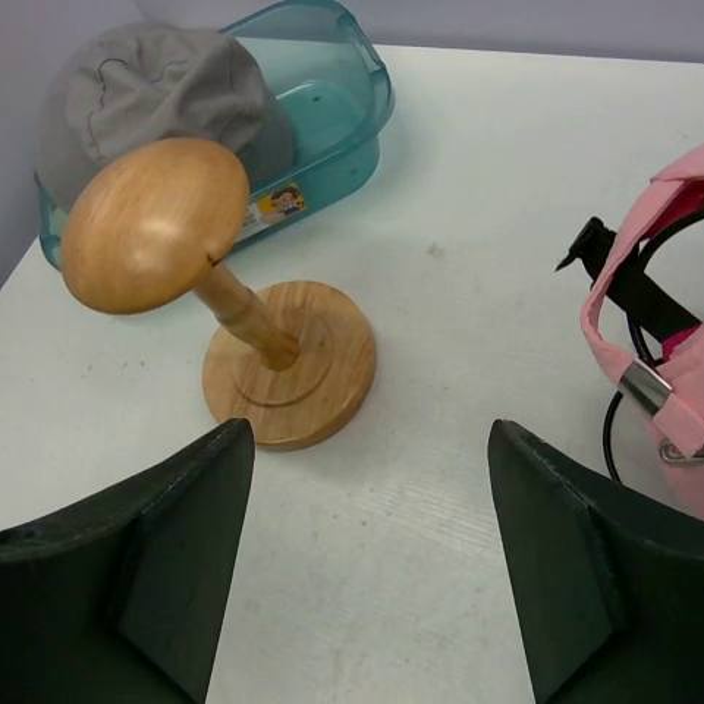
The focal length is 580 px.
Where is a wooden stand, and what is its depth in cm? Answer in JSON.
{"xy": [156, 220], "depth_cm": 30.3}
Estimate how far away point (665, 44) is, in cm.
53.7
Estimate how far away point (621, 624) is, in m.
0.07
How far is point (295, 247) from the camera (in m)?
0.57
